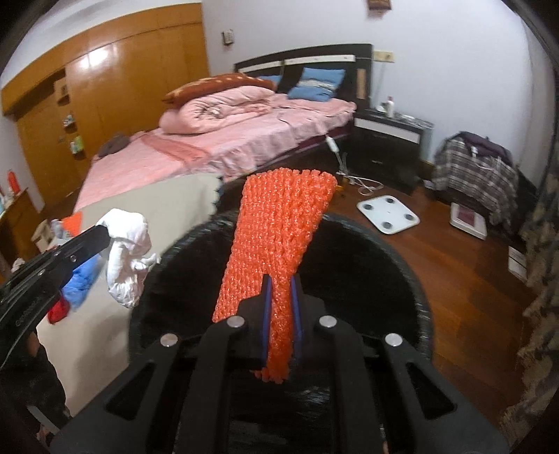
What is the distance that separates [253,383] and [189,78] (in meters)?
3.811

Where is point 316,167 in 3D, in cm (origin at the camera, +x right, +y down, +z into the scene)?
(23.5, -40.4, 135.7)

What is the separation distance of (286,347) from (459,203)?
59.60 inches

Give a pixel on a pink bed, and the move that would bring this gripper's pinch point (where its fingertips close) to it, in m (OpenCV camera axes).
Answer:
[226,139], offset (-0.267, -0.481, 0.849)

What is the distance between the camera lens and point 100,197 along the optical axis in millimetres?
682

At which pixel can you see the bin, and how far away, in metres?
(401,265), 0.231 metres

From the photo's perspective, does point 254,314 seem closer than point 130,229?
Yes

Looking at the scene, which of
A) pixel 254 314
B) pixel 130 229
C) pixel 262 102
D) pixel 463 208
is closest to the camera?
pixel 254 314

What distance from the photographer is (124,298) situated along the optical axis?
0.136 metres

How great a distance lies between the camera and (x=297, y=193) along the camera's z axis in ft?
0.468

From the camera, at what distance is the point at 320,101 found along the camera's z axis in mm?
1402

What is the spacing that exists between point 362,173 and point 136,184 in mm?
1402

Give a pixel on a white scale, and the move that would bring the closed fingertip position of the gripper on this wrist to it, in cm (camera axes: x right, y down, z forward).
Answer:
[387,213], offset (60.1, -12.3, 96.1)

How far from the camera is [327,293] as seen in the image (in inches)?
13.40

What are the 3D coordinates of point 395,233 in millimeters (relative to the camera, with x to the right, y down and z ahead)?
(591, 19, 986)

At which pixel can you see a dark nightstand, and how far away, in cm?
(387, 146), 117.6 cm

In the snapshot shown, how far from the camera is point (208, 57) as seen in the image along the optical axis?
99.49 inches

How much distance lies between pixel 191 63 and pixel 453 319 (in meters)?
4.136

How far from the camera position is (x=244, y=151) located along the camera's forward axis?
0.994 m

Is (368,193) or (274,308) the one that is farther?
(368,193)

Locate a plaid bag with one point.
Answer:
(475, 167)

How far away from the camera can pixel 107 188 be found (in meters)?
0.741
